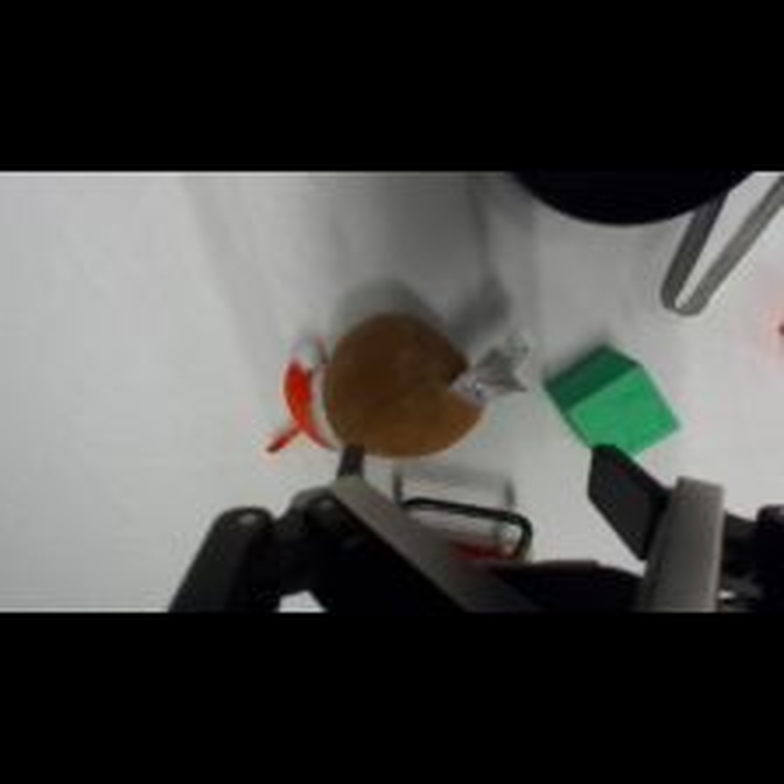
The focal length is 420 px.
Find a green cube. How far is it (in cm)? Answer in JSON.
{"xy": [610, 397], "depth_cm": 28.0}
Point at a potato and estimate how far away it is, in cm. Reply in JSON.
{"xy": [400, 383], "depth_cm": 25.5}
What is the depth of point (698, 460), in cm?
35.0
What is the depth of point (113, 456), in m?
0.359
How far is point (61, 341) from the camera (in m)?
0.326
